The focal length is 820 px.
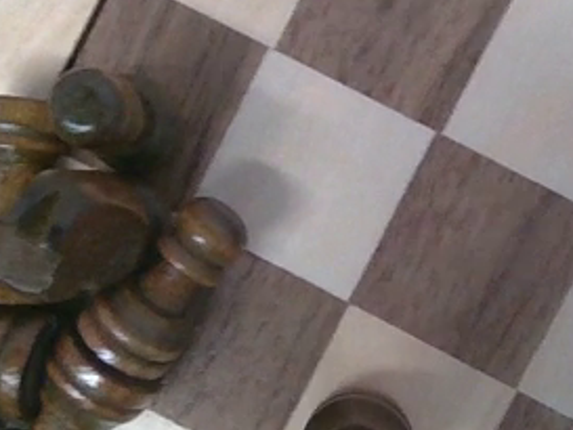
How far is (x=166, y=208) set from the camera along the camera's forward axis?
0.433 feet

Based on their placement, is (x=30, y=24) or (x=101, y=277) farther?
(x=30, y=24)

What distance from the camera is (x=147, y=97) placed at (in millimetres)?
135

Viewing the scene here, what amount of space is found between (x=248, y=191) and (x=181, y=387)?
3.4cm

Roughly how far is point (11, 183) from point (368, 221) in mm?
55

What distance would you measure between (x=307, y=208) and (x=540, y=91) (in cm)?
4.1

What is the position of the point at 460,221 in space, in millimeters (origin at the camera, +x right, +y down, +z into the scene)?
(28, 1, 129)

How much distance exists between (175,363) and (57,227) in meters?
0.043

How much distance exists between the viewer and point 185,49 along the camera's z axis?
0.134m

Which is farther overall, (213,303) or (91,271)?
(213,303)

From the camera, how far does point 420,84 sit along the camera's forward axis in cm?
12.9

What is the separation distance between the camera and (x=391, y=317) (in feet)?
0.428

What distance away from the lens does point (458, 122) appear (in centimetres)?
12.9

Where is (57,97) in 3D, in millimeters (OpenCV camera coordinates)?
(-30, -15, 110)

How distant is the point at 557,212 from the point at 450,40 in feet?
0.105

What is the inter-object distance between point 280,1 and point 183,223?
1.58 inches

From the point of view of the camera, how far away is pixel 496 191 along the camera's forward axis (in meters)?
0.128

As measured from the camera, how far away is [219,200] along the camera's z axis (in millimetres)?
124

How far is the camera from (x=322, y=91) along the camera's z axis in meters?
0.131

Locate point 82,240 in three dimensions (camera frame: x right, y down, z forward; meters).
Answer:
(-0.025, 0.003, 0.103)
